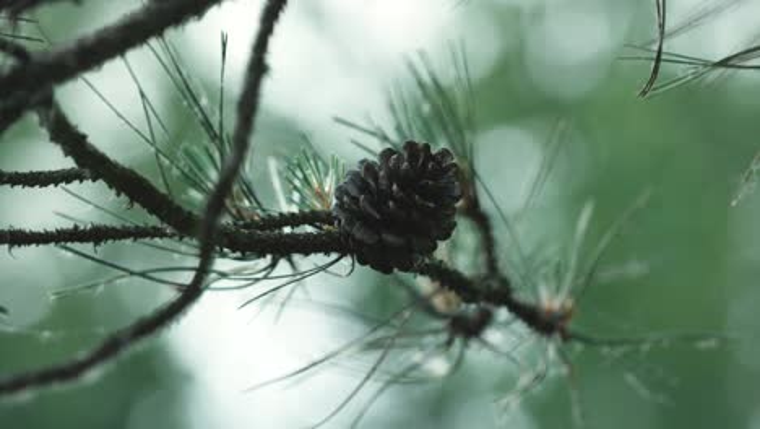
Across, is the pine cone near (398,205) bigger than 7.1 centimeters? (yes/no)
No
